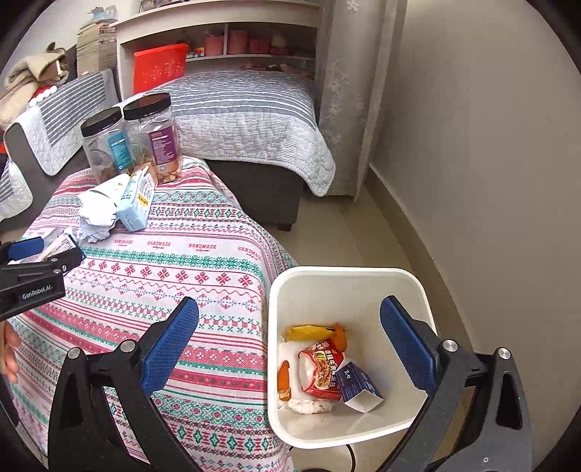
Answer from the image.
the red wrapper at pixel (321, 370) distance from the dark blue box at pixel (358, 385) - 9.2 cm
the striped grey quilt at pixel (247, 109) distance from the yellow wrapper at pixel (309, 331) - 46.6 cm
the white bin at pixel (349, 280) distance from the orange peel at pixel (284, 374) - 26.2 cm
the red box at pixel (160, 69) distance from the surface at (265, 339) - 91.9 cm
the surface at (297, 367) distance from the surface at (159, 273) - 33.4 cm
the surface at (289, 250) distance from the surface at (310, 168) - 27.9 cm
